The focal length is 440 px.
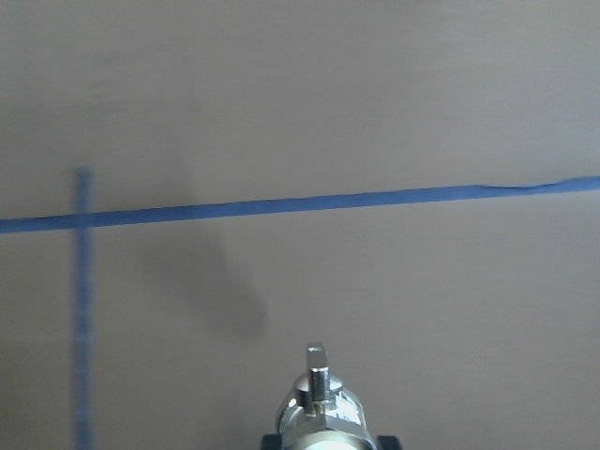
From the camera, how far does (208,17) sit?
316 mm

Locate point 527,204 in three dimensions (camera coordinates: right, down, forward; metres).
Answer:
(0.167, -0.017, 0.322)

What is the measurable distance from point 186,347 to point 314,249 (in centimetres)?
11.4

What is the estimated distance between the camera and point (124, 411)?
30.4 cm

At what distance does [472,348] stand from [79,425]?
28.4 cm

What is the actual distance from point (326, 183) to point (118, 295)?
0.167 metres

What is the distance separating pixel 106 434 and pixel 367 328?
0.197m

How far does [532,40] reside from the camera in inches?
12.82

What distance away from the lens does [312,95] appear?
317 millimetres

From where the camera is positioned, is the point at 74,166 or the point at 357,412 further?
the point at 74,166

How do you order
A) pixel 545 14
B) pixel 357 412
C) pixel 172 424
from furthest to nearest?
pixel 545 14, pixel 172 424, pixel 357 412

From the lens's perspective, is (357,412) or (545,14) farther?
(545,14)

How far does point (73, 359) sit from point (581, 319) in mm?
367

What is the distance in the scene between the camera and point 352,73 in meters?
0.319

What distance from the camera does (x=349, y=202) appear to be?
31.6 cm

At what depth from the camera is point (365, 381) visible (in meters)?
0.312

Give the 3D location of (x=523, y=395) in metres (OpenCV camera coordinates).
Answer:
(0.163, 0.122, 0.317)

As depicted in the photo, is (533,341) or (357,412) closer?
(357,412)

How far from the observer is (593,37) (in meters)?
0.328

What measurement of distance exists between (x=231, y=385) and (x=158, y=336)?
2.43 inches

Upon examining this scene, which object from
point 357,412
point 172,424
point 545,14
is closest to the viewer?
point 357,412

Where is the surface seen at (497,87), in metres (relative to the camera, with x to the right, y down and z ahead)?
(0.146, -0.104, 0.323)

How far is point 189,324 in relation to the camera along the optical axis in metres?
0.308
